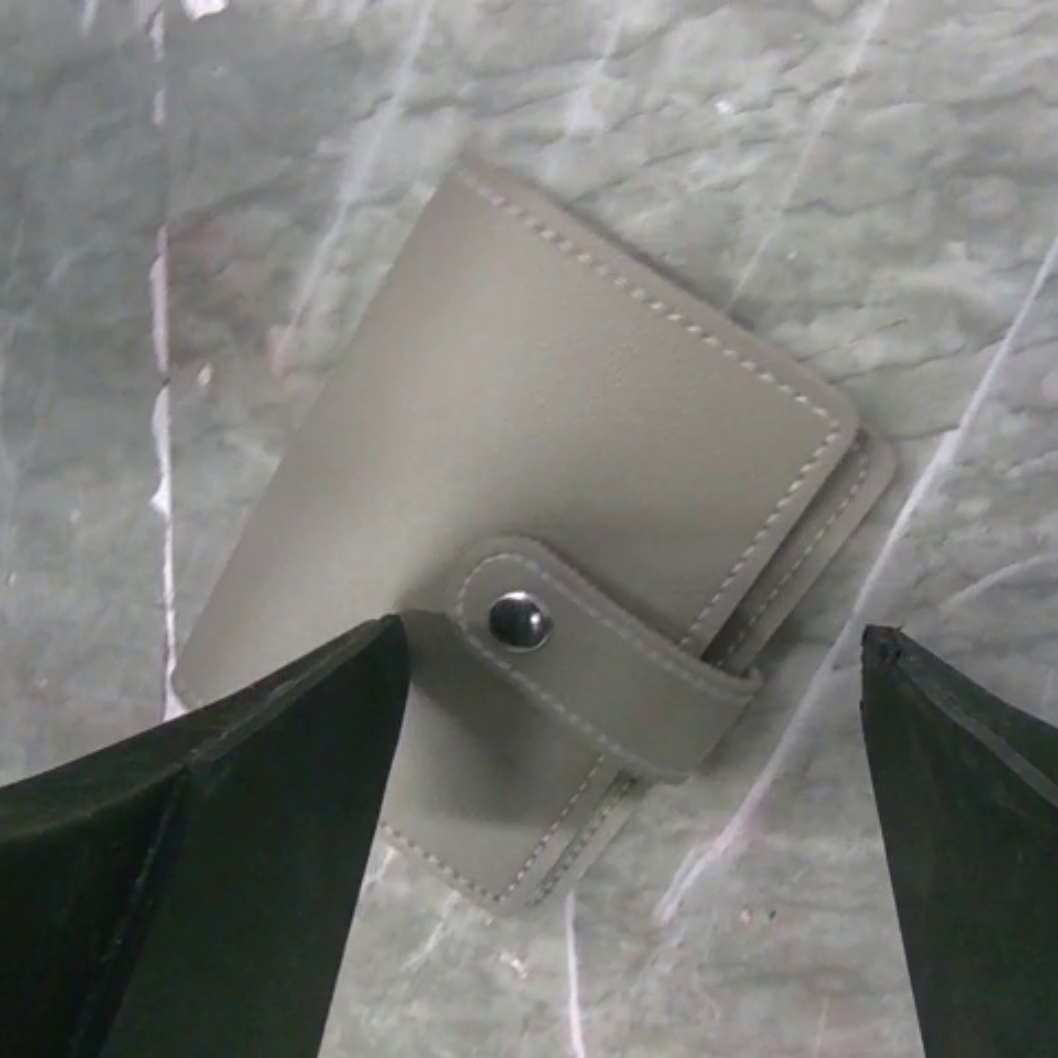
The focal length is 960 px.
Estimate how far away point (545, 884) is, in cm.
16.9
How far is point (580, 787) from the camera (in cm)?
15.5
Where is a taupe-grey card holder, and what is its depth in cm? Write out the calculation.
Location: (580, 479)
Opposite edges: (309, 418), (744, 703)
Size in pixels = √((744 - 309)² + (703 - 418)²) = 520 px
Physical size ≈ 8.5 cm
Distance = focal length · physical size / size in pixels = 960 · 8.5 / 520 = 15.7 cm
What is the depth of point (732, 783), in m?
0.166
